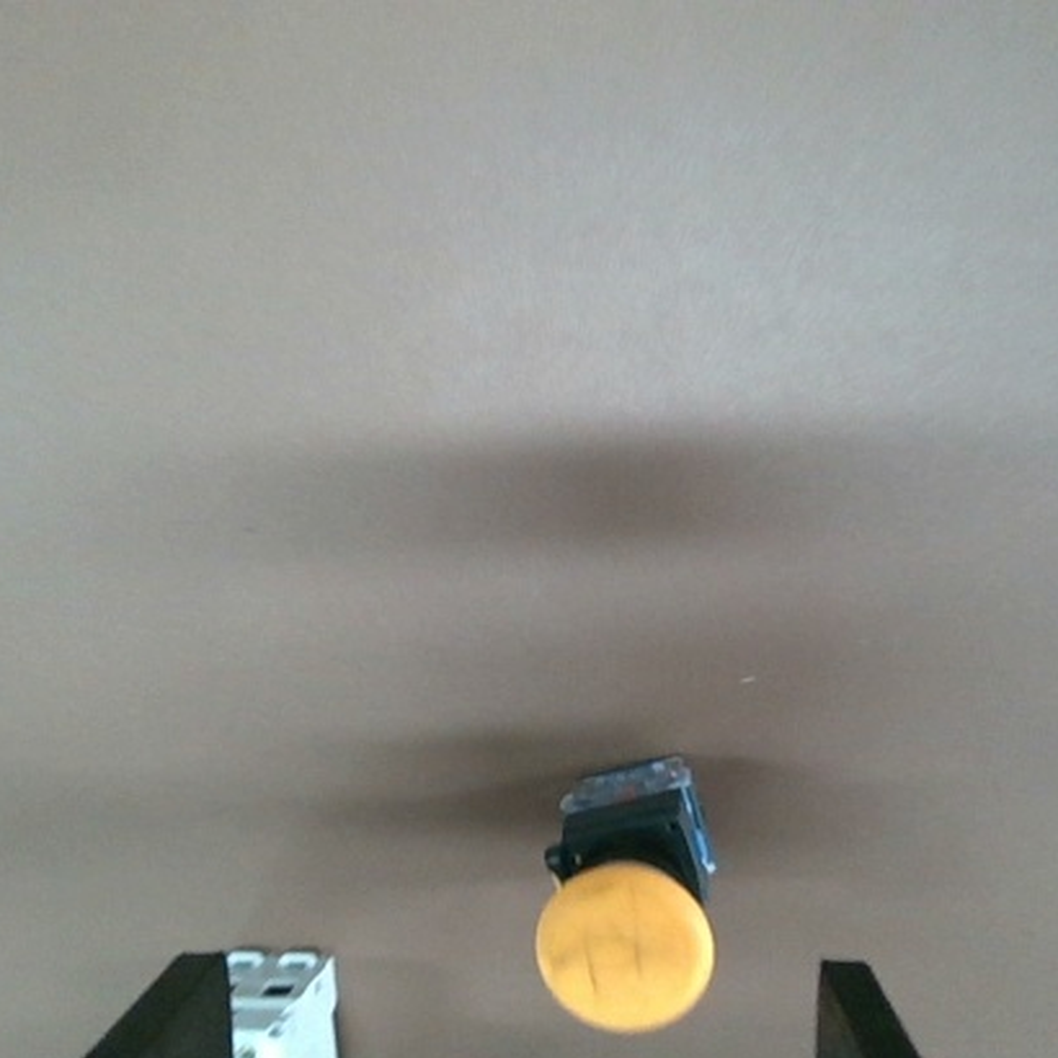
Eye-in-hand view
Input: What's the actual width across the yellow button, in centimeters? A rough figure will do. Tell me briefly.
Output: Best guess: 4cm.
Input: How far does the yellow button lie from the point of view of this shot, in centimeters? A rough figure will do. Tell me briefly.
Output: Maybe 22cm.
